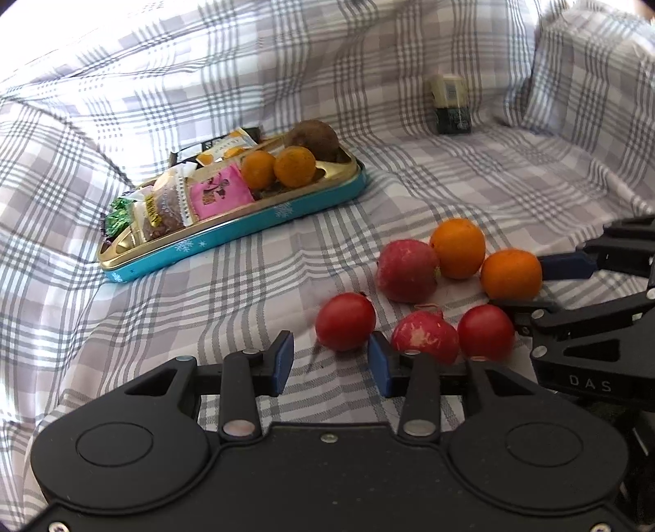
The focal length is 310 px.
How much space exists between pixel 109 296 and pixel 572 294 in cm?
40.6

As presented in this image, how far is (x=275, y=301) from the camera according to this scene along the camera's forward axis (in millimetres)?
199

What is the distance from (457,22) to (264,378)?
1.640 feet

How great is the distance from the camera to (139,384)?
0.071m

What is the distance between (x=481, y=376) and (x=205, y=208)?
0.266 meters

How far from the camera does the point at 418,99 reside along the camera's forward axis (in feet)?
1.317

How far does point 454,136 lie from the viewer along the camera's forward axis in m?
0.385

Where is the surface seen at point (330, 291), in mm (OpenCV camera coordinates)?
(0, 15, 196)

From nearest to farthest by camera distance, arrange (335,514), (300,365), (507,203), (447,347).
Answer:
1. (335,514)
2. (447,347)
3. (300,365)
4. (507,203)

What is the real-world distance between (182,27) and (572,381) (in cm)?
51.8

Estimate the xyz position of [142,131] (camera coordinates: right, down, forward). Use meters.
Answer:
(-0.277, -0.202, 0.355)

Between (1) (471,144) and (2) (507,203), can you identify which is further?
(1) (471,144)

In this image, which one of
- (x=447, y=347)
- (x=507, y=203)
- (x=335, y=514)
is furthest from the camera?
(x=507, y=203)

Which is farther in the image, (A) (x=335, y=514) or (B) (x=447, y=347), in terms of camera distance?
(B) (x=447, y=347)

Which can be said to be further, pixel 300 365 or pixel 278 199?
pixel 278 199

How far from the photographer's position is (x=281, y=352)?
0.115 m

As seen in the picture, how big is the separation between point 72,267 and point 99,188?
0.453 feet

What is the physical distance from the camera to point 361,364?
0.543 ft

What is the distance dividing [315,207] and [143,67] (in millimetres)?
349

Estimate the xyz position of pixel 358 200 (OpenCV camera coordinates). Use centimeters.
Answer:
(2.7, -6.5, 29.0)

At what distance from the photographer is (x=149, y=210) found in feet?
0.825

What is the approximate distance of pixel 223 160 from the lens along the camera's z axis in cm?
33.3

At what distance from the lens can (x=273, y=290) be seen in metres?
0.217
